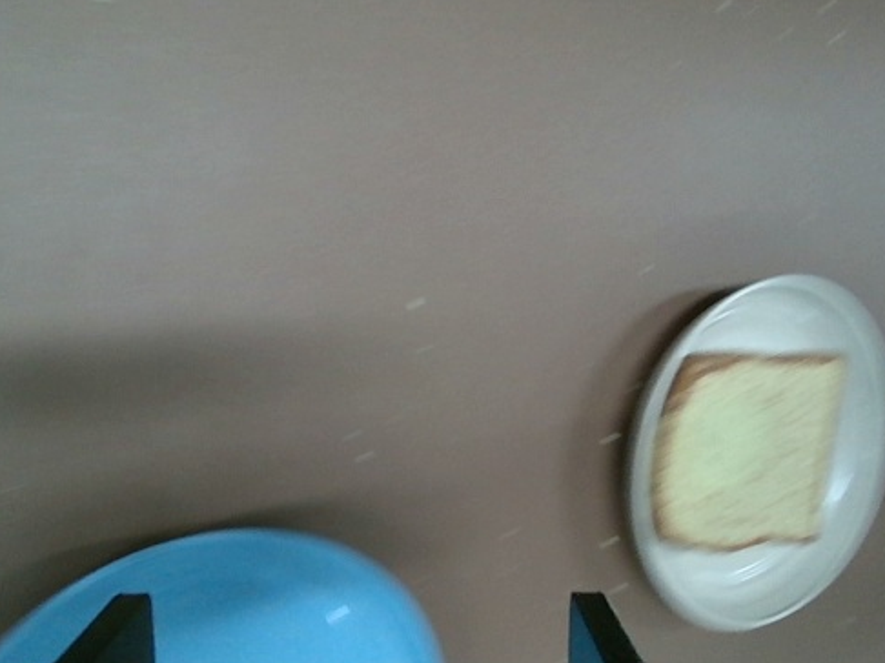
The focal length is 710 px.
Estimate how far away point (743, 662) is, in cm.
43.4
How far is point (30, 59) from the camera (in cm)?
24.8
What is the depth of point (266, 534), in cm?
27.9
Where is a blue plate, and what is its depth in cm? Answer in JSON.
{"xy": [299, 660], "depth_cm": 30.6}
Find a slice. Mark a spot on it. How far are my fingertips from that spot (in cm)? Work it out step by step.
Where the fingertips would meet: pixel (364, 607), depth ≈ 16.4 cm
Slice: pixel (749, 419), depth ≈ 38.0 cm
Ahead = object depth - fingertip depth = 38.0 - 16.4 = 21.6 cm
Right of the fingertips ≈ 19.5 cm
Down from the fingertips ≈ -2.0 cm
Straight-line distance = sqrt(ahead^2 + right^2 + down^2) = sqrt(21.6^2 + 19.5^2 + (-2.0)^2) = 29.2 cm
